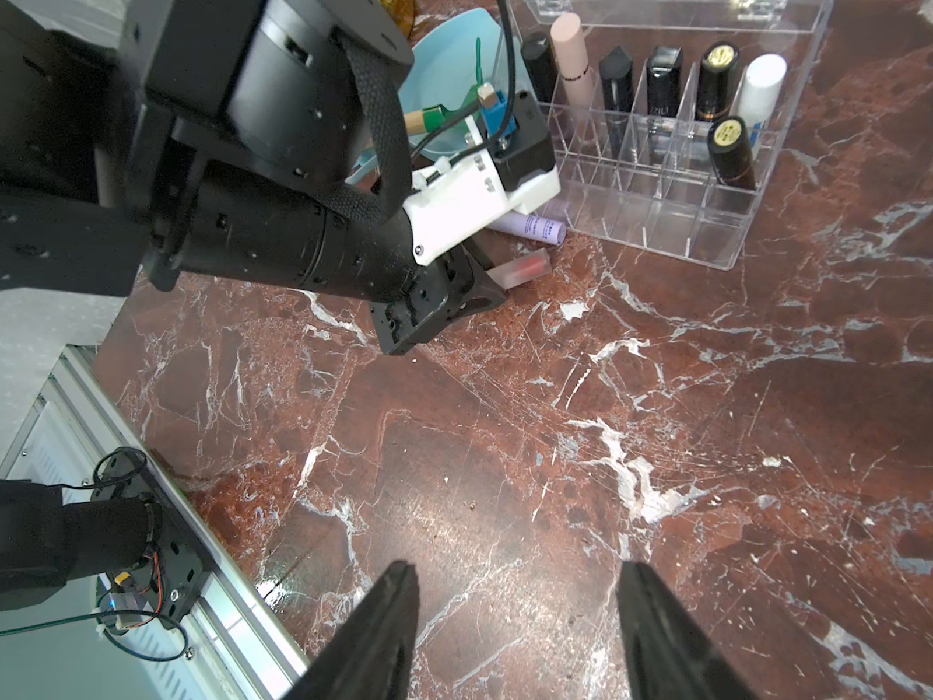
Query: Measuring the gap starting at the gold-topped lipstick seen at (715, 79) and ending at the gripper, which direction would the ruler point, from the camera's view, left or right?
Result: Left.
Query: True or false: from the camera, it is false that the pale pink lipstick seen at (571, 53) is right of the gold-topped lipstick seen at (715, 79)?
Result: True.
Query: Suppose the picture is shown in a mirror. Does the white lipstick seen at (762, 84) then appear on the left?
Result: Yes.
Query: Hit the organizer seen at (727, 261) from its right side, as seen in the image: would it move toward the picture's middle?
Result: Yes.
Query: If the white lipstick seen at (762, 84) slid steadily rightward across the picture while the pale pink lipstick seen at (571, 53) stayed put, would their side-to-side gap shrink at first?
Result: No.
